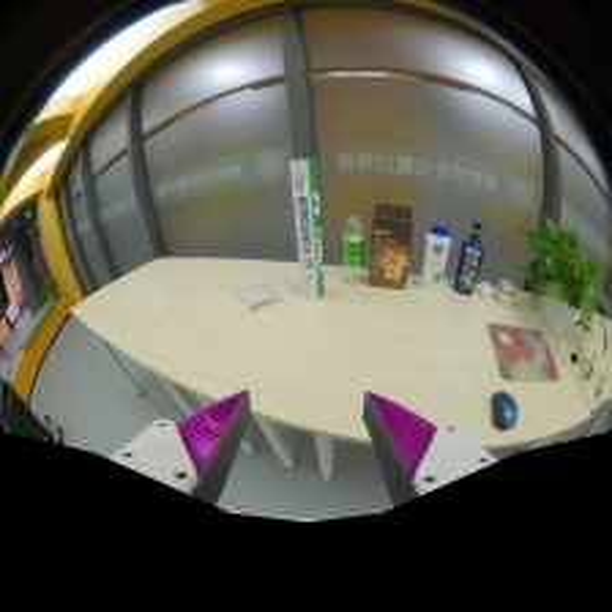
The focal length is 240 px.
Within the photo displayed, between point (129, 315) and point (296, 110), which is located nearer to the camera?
point (296, 110)

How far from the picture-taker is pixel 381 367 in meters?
0.471

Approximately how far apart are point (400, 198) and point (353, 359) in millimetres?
581

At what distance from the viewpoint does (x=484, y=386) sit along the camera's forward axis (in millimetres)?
380

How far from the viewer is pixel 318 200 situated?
542mm

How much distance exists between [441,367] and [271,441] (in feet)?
1.855

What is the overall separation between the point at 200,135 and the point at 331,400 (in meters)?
1.098

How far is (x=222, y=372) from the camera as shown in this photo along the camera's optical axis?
19.27 inches

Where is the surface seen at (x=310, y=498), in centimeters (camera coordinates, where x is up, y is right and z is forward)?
(-85.5, 1.6, 79.2)

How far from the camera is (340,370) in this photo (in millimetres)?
477

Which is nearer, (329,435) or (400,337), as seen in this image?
(329,435)

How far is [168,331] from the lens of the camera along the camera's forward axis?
0.619 meters

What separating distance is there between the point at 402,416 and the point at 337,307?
0.538 meters

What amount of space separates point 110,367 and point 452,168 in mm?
2541

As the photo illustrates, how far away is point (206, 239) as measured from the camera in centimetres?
108.8

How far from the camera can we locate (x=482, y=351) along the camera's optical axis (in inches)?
18.05

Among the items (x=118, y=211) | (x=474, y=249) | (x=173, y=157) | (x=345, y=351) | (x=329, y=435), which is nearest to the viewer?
(x=329, y=435)

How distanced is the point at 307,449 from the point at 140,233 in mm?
1601

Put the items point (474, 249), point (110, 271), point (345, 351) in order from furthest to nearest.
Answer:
point (110, 271) → point (474, 249) → point (345, 351)

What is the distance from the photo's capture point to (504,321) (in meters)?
0.526

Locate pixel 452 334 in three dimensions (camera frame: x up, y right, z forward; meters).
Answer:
(-0.074, 0.367, 0.519)

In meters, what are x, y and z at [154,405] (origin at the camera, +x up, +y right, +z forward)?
(-0.645, -0.976, 1.200)

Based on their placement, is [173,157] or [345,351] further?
[173,157]
